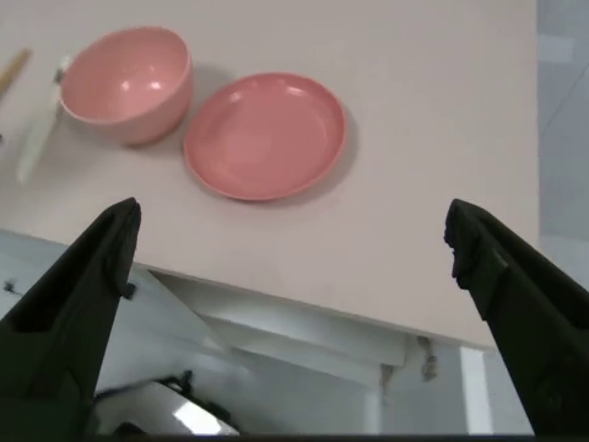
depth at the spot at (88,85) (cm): 43.5
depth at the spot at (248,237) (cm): 37.4
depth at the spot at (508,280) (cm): 9.7
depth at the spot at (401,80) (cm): 45.6
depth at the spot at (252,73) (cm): 48.5
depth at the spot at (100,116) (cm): 43.8
